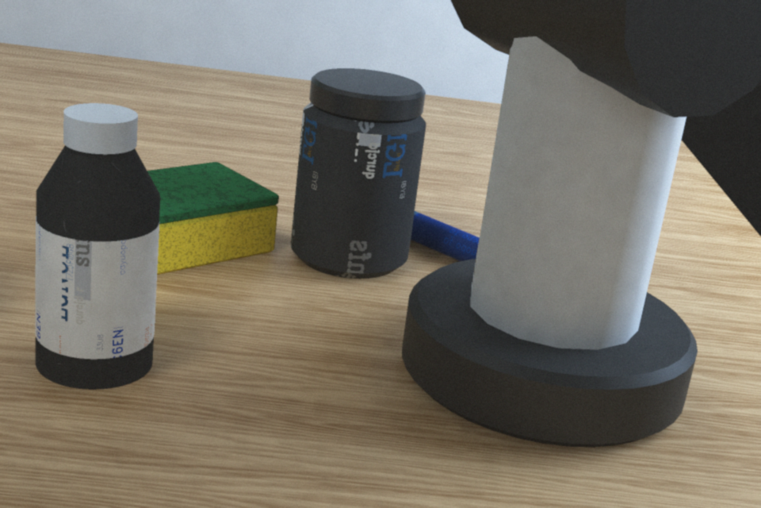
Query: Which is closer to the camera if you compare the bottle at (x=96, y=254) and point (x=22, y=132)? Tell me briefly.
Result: The bottle at (x=96, y=254) is closer to the camera.
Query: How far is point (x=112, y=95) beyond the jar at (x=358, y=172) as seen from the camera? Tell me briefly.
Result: By about 0.325 meters.
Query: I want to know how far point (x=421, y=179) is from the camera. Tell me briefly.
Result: 0.814 meters, roughly.
